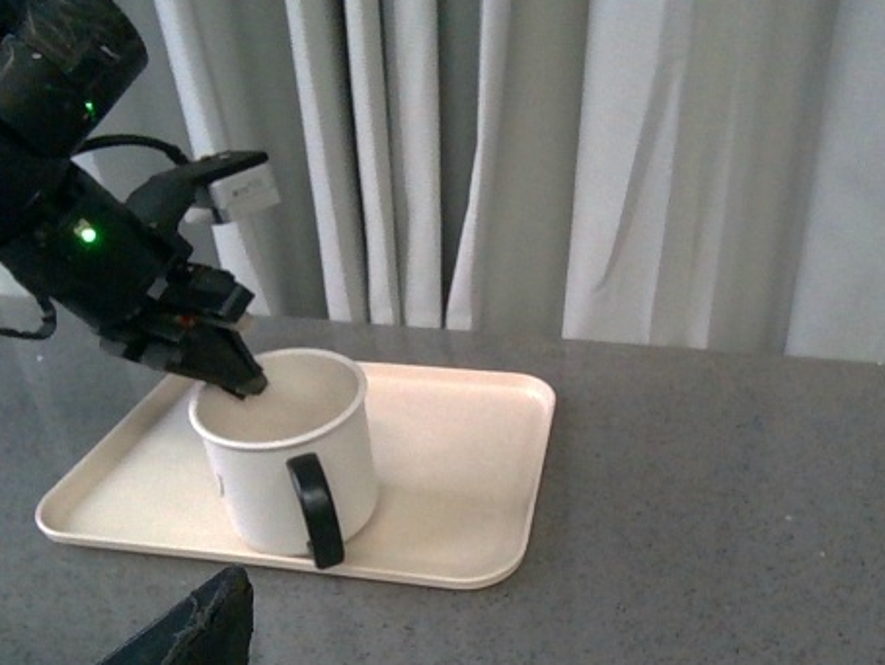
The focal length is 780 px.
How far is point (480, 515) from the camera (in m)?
0.48
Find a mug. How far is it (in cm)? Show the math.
Pixel: (287, 447)
Endpoints: (221, 491), (367, 432)
Span in pixels = √((367 - 221)² + (491 - 432)²) = 157 px
True span ≈ 8.5 cm
Depth = focal length · true span / span in pixels = 780 · 8.5 / 157 = 42.2 cm
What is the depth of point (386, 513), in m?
0.48
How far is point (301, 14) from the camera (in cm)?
56.6
